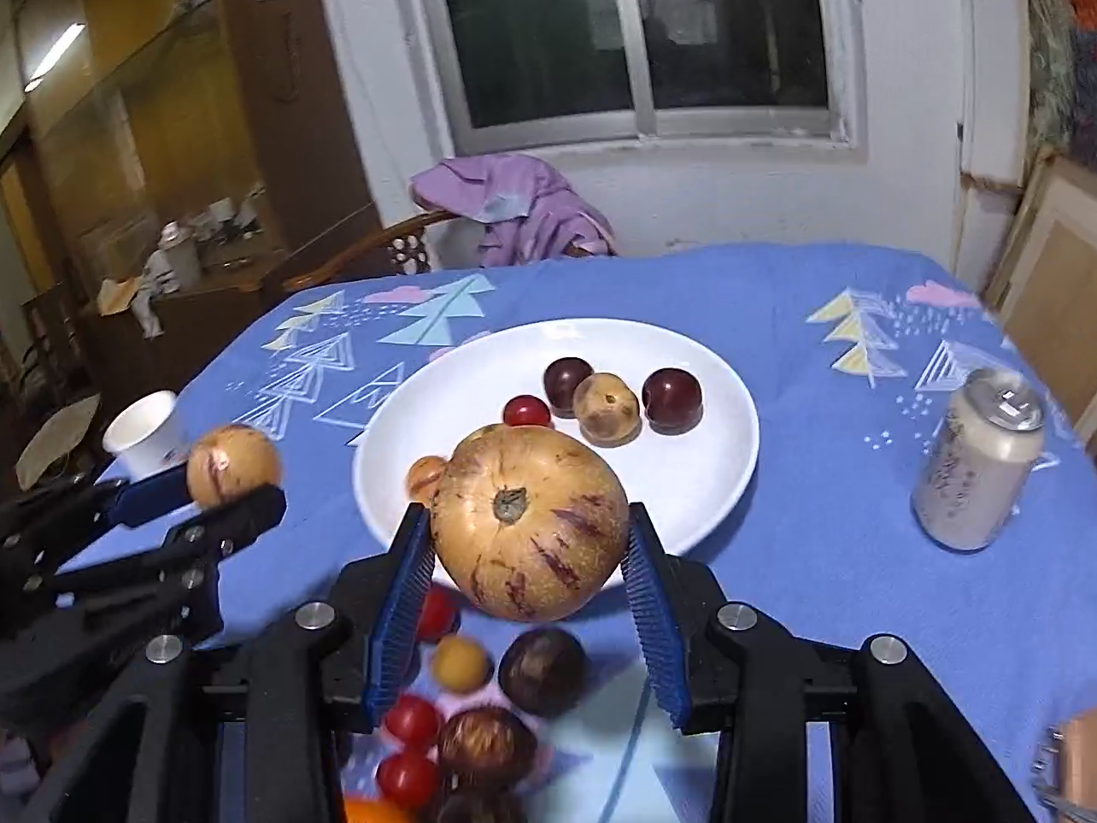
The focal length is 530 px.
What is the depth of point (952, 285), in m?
0.414
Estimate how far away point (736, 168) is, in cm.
117.8
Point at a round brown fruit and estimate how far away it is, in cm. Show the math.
Pixel: (532, 512)
Endpoints: (431, 523), (627, 523)
Size in the image = 627 − 431 = 196 px
Physical size ≈ 4.2 cm
Distance = focal length × physical size ÷ size in the image = 530 × 4.2 ÷ 196 = 11.4 cm
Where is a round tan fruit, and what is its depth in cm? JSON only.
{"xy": [233, 458], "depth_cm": 18.0}
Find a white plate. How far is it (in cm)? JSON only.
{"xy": [689, 478], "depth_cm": 30.5}
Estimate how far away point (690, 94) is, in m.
1.203
